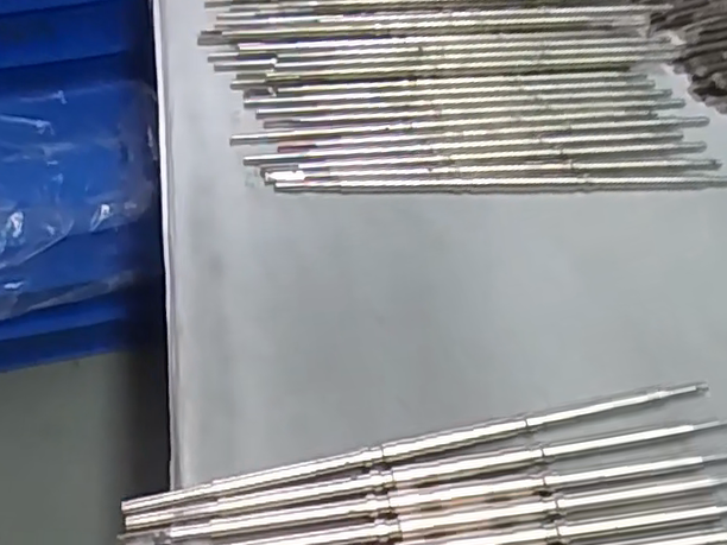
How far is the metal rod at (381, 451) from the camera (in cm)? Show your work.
Edge pixels: (121, 506), (704, 389)
True size ≈ 25.9 cm
Size in pixels = sqrt((704 - 121)^2 + (506 - 389)^2) = 595 px
Focal length ≈ 740 px
Depth = focal length * true size / size in pixels = 740 * 25.9 / 595 = 32.2 cm
